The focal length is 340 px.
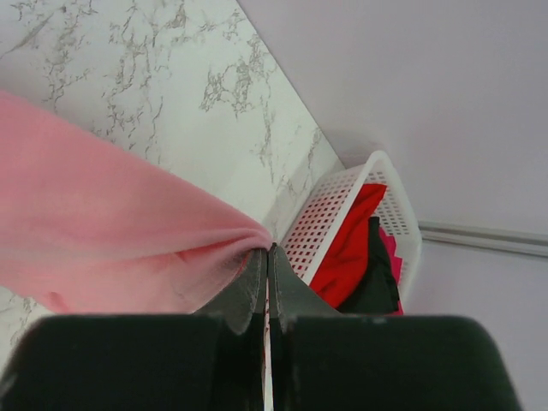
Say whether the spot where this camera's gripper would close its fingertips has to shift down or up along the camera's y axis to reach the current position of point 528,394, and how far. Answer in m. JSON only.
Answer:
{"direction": "down", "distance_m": 0.216}

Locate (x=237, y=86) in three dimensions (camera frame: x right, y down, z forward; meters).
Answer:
(-0.044, -0.151, 0.420)

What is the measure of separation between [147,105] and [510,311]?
1.817ft

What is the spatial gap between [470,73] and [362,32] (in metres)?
0.121

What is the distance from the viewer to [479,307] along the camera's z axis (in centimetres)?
50.4

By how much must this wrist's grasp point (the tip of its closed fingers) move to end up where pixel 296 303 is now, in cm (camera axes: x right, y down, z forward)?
(0.8, 0.3, -6.6)

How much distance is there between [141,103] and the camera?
1.113 feet

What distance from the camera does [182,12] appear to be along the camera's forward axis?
36.2 centimetres

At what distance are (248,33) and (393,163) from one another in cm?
28.3

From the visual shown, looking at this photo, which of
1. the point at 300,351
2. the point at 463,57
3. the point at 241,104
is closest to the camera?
the point at 300,351

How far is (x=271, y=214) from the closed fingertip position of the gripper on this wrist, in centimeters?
33.0

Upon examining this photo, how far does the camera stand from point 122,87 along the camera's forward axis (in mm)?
326

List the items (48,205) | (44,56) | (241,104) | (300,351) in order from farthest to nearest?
(241,104) → (44,56) → (48,205) → (300,351)

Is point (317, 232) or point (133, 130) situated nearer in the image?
point (133, 130)

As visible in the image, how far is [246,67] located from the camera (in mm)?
427

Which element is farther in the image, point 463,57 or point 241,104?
point 241,104

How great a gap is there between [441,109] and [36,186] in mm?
412

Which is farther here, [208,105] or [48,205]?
[208,105]

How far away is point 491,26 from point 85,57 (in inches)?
14.51

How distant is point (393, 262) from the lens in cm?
55.2

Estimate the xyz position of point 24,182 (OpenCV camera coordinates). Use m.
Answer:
(-0.165, -0.016, 0.220)

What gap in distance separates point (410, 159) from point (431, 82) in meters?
0.142

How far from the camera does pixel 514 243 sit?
50.8cm

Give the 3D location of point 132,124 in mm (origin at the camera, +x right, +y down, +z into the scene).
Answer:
(-141, -82, 335)

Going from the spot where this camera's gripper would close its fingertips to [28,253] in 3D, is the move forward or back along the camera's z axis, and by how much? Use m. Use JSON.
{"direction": "forward", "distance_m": 0.083}

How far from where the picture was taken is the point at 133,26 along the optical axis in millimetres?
327

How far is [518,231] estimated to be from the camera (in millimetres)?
503
